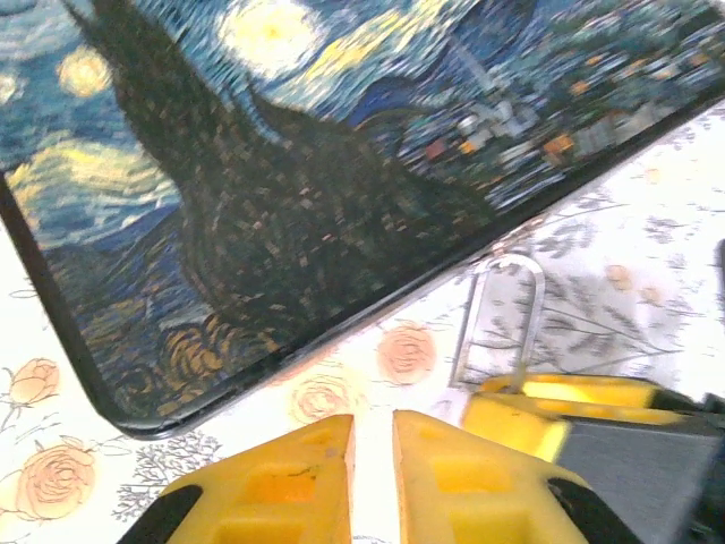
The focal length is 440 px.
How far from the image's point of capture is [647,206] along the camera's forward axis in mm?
240

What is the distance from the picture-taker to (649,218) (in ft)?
0.780

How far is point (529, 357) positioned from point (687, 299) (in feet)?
0.314

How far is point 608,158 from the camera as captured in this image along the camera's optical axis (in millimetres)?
139

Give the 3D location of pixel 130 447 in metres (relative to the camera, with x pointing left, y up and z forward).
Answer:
(0.095, -0.070, 0.176)

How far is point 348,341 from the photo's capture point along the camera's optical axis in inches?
7.81

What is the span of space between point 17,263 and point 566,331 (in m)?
0.251

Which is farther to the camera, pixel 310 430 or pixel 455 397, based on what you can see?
pixel 455 397

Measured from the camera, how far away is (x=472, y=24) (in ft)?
0.480

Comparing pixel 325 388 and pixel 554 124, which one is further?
pixel 325 388

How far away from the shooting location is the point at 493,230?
0.130 meters

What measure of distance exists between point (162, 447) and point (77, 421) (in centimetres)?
3.5

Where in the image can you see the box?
(283, 193)

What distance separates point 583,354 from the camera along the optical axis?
0.212 meters

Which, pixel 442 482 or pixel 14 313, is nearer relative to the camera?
pixel 442 482

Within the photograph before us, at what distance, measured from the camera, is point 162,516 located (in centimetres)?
5.7

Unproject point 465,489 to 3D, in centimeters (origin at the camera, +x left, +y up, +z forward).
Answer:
(-1.6, -3.6, 7.3)

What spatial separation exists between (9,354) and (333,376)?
0.133 m
